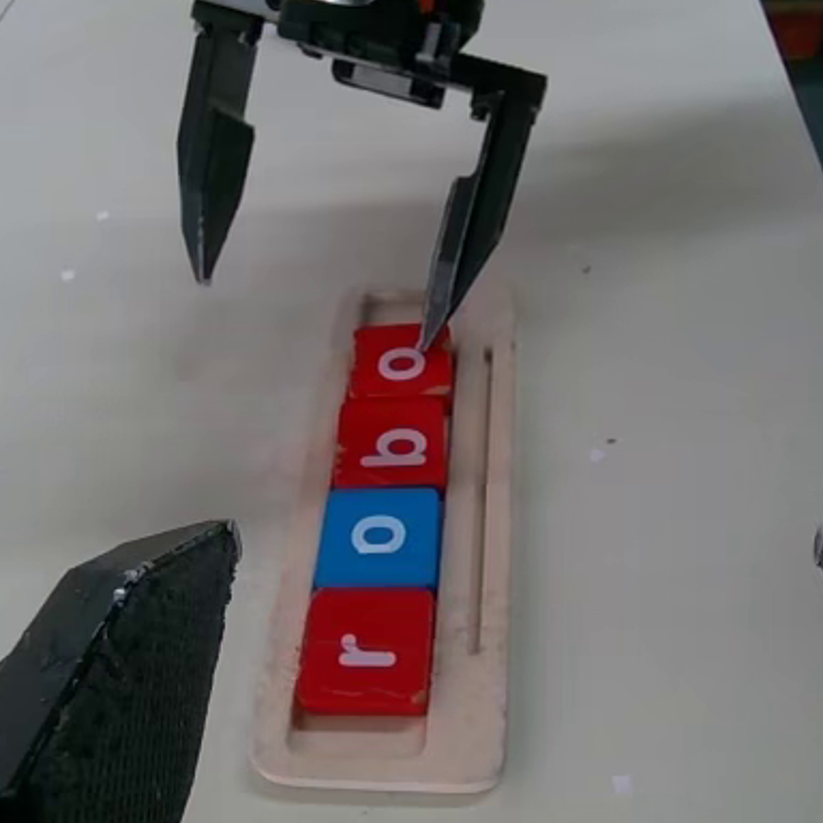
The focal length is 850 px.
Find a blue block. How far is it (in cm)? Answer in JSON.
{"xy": [382, 532], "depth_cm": 21.9}
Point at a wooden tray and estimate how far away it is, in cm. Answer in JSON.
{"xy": [449, 751], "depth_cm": 18.9}
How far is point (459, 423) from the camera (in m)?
0.244
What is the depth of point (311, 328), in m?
0.271
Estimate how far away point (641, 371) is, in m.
0.256
